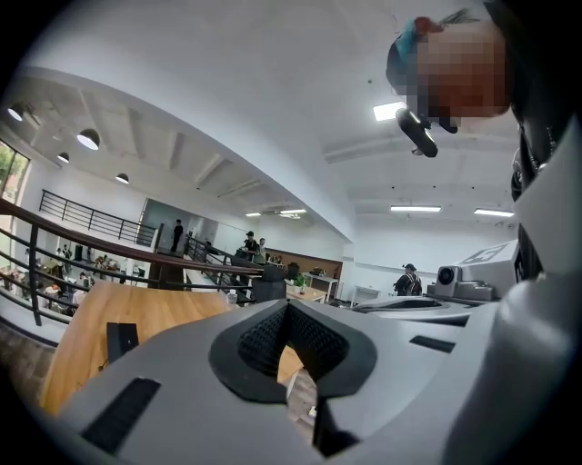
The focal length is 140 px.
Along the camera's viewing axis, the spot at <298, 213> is 5117 mm out.
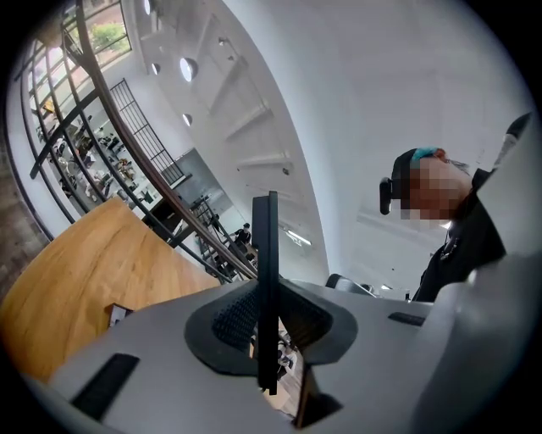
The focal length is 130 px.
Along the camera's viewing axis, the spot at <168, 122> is 3952 mm out.
